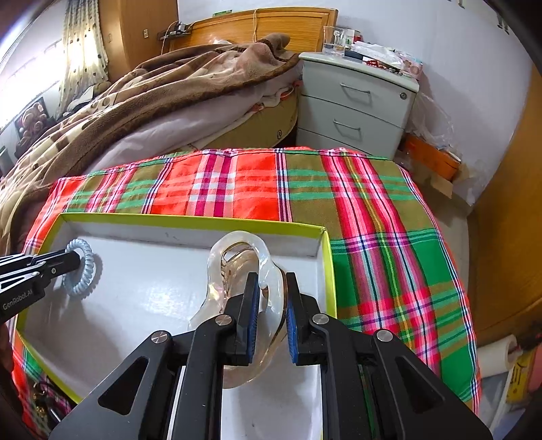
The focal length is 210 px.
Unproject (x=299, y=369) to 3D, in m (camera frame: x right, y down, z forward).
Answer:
(0.019, 0.087, 0.105)

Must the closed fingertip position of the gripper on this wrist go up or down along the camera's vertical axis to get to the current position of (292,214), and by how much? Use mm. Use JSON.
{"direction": "up", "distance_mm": 47}

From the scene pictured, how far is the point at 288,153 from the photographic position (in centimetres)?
22.5

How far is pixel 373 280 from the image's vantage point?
140 mm

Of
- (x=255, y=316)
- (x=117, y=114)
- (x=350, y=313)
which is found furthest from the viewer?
(x=117, y=114)

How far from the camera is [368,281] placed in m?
0.140

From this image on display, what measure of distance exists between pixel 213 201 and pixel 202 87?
1.418ft

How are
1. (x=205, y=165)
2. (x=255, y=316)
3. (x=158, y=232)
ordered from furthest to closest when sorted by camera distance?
1. (x=205, y=165)
2. (x=158, y=232)
3. (x=255, y=316)

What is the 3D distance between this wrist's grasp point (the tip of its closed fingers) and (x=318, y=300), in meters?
0.033

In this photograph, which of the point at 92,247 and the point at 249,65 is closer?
the point at 92,247

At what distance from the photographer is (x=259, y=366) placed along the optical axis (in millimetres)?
78

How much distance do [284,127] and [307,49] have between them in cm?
50.5

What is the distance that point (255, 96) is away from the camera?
1.724 ft

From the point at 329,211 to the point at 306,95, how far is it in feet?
2.093

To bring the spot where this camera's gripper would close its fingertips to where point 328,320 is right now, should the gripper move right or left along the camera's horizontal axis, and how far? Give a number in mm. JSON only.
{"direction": "right", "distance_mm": 22}

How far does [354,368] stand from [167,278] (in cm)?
13.8

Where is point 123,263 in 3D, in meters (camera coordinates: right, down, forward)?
(-0.125, 0.031, 0.145)

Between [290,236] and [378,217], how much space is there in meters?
0.095

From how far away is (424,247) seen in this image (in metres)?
0.153

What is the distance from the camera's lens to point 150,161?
22.9 centimetres

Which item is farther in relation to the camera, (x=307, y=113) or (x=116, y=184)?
(x=307, y=113)

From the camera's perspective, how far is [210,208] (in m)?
0.179

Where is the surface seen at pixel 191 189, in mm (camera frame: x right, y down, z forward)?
(-75, -37, 191)

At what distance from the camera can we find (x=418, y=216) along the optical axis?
17.6 centimetres

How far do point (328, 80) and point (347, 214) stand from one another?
1.984 feet

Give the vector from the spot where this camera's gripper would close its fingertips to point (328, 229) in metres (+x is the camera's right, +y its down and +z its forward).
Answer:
(0.048, -0.034, 0.040)

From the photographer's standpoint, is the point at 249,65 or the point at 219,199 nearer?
the point at 219,199
